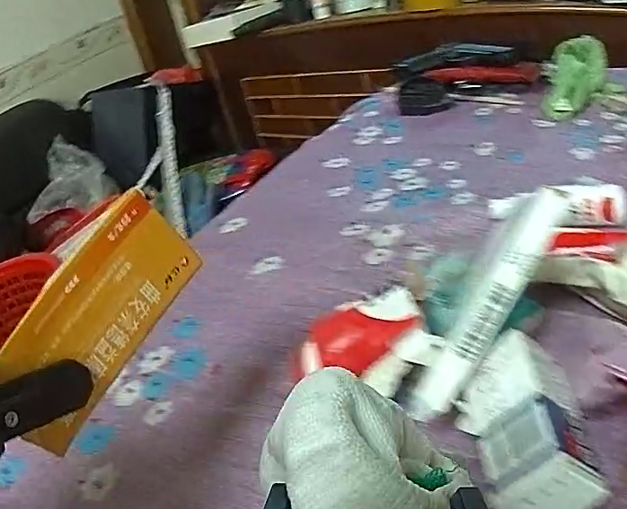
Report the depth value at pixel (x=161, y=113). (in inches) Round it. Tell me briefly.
The distance between the lens and pixel (x=161, y=113) is 48 inches.
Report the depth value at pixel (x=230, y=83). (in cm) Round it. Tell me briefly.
The range from the camera to pixel (x=230, y=83) is 138 centimeters.
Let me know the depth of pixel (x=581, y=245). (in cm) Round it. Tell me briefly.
Pixel (x=581, y=245) appears at a camera distance of 29 centimeters.
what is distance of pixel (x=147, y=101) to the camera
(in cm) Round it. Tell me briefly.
Seen from the camera, pixel (x=147, y=101) lies at a depth of 124 centimeters.
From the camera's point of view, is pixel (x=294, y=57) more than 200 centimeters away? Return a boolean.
False
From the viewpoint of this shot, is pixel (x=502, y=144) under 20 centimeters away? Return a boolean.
False
